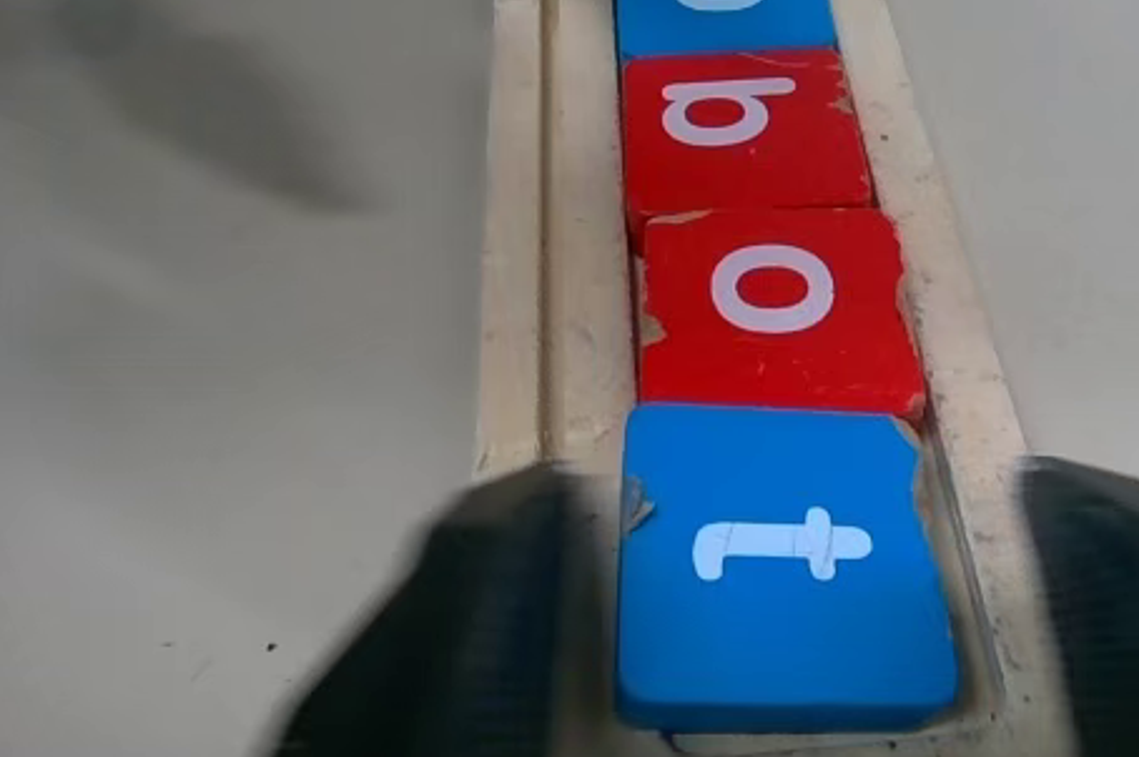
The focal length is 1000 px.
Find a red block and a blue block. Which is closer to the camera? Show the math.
Red block: pixel (771, 304), depth ≈ 11.1 cm
Blue block: pixel (799, 622), depth ≈ 8.7 cm
Comparison: 8.7 < 11.1
Answer: blue block
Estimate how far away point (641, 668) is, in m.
0.086
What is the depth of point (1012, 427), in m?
0.110
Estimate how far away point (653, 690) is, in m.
0.085
